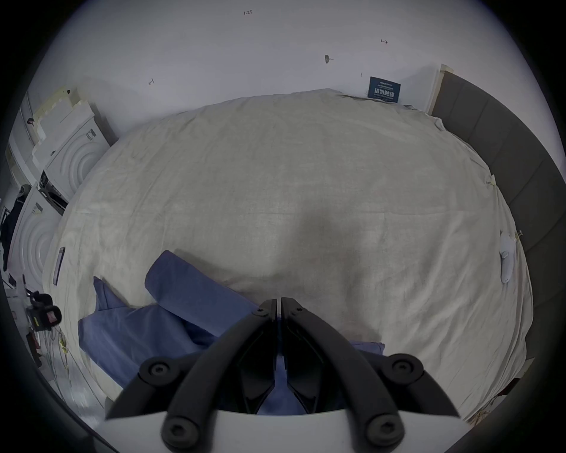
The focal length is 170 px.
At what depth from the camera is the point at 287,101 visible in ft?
1.76

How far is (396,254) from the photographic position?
0.21 metres

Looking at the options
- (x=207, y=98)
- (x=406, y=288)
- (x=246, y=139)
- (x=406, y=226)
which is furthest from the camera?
(x=207, y=98)

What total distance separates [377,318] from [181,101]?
4.011ft

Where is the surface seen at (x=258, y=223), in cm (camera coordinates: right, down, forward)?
(-3.6, -0.4, 25.1)

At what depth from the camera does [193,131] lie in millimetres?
467

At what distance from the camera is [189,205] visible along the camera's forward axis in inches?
11.13

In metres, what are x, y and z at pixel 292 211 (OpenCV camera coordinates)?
(0.015, -0.023, 0.257)

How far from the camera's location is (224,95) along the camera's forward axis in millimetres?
689

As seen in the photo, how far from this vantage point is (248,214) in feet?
0.86

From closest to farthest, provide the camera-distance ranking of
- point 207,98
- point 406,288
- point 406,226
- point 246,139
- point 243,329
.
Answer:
point 243,329, point 406,288, point 406,226, point 246,139, point 207,98

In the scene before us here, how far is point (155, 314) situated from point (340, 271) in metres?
0.26

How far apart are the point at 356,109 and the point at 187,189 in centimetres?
59.2

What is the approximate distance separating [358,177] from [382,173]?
0.06 meters

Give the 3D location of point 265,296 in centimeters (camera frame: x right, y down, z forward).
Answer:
(-2.1, 8.8, 19.9)

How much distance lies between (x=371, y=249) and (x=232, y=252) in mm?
196

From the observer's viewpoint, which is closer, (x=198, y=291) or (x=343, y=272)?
(x=198, y=291)

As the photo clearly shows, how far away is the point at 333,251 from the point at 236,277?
0.440ft

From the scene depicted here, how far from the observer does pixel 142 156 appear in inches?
17.13

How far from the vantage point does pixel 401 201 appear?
25.0 cm

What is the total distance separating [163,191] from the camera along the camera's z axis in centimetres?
31.3

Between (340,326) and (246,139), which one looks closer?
(340,326)
